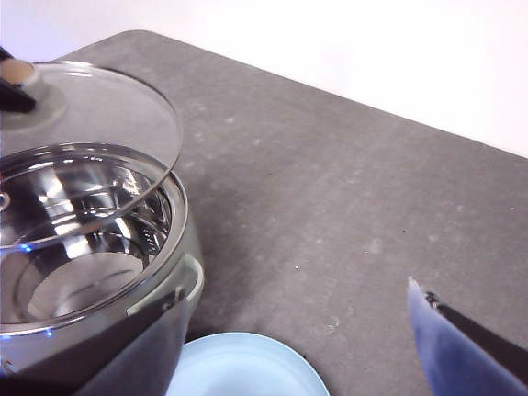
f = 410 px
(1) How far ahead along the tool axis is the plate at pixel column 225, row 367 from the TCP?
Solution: Roughly 22.6 cm.
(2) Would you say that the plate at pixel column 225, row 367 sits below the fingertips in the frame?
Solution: Yes.
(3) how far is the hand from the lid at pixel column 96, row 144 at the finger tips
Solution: Approximately 38.8 cm.
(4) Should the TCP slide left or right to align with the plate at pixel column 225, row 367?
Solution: Left.
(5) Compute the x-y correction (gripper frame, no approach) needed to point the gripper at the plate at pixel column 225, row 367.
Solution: Left 7.7 cm, then down 22.4 cm.
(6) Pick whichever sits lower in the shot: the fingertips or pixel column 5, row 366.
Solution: Pixel column 5, row 366.
